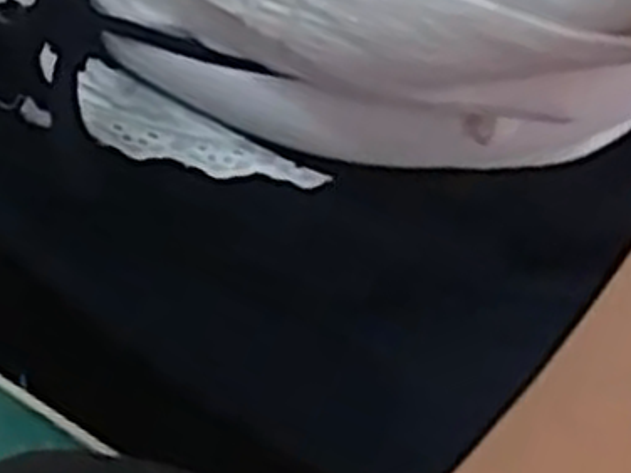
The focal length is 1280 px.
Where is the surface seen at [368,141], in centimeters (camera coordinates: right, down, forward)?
(1.3, -2.5, 33.4)

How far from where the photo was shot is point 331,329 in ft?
1.317

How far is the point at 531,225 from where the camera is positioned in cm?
39.4

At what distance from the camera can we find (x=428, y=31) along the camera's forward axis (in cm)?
20.6

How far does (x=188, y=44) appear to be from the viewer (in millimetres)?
304

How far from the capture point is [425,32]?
0.207 m

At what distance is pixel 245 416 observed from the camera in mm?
396

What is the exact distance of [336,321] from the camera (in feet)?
1.320

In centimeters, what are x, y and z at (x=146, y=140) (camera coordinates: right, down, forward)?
(-5.0, -2.9, 37.7)

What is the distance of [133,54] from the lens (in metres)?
0.323

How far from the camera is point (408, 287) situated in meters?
0.399
